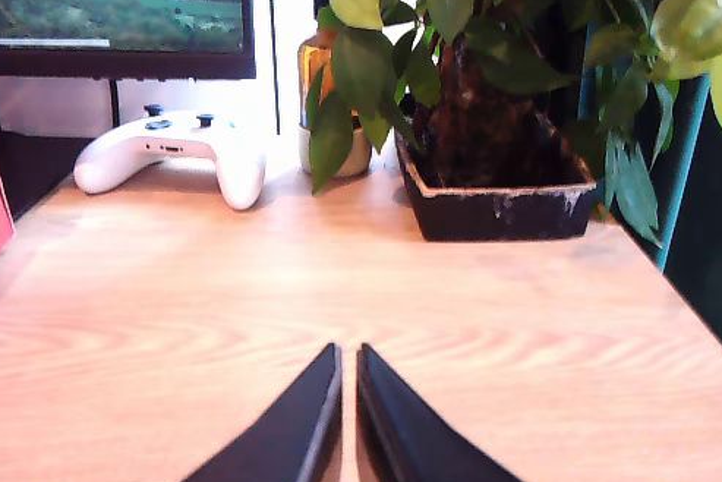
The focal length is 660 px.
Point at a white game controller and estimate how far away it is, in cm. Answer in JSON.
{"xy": [175, 150], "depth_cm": 55.4}
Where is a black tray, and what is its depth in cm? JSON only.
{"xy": [497, 198], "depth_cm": 45.9}
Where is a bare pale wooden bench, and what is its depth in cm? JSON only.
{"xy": [300, 306], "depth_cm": 40.7}
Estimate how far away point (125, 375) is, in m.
0.353
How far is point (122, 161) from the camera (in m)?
0.552
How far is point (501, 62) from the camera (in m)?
0.453
